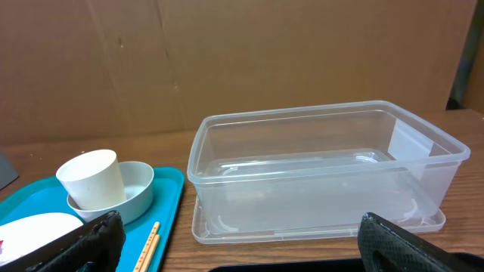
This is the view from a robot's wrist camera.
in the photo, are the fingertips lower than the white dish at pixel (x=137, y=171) Yes.
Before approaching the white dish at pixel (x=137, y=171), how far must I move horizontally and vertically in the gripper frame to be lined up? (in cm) The gripper should go 17.7 cm left and 15.9 cm down.
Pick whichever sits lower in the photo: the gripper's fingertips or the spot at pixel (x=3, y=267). The spot at pixel (x=3, y=267) is lower in the photo.
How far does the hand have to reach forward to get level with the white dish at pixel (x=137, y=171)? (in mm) 282 mm ahead.
